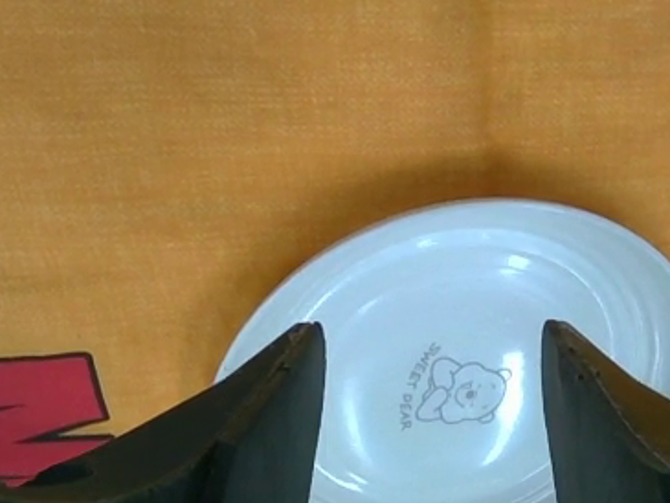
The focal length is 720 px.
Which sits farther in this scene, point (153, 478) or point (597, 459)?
point (597, 459)

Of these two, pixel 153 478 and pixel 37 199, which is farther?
pixel 37 199

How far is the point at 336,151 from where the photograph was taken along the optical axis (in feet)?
0.797

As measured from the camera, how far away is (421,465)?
1.032ft

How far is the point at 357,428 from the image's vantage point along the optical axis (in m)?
0.300

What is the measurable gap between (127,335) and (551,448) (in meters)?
0.180

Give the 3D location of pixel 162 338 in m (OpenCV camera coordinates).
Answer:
(-0.062, 0.032, 0.273)

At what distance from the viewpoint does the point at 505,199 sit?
9.05 inches

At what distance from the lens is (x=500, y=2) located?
22.5 cm

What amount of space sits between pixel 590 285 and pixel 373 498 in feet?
0.447

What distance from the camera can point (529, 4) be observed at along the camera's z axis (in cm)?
22.6

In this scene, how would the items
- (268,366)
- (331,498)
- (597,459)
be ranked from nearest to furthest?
(597,459) < (268,366) < (331,498)

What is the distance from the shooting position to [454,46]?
9.03 inches

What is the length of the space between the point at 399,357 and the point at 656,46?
0.489ft

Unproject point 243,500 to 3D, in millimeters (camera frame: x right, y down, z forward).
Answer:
(-11, 31, 90)

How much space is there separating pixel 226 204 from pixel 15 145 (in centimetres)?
6.6

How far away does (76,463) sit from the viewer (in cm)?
8.2

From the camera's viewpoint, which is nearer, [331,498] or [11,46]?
[11,46]

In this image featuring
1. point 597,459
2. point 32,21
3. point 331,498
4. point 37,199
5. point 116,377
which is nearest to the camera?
point 597,459

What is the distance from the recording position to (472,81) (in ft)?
0.772

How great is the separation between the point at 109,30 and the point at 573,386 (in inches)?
6.94

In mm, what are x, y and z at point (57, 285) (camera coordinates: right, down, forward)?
(-94, 12, 260)
